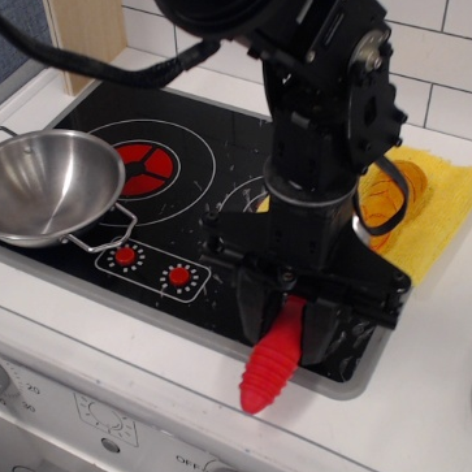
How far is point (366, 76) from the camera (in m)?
0.278
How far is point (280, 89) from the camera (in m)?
0.319
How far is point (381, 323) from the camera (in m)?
0.368
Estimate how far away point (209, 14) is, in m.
0.218
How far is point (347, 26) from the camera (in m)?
0.261
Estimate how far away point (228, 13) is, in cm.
21.6
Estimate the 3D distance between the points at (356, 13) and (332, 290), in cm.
14.8
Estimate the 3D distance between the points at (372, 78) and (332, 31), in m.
0.034
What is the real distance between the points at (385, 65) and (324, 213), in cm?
7.1
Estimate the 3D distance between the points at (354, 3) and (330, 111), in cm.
5.7
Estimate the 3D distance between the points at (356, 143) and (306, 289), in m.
0.098
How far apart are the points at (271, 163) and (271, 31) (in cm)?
10.2
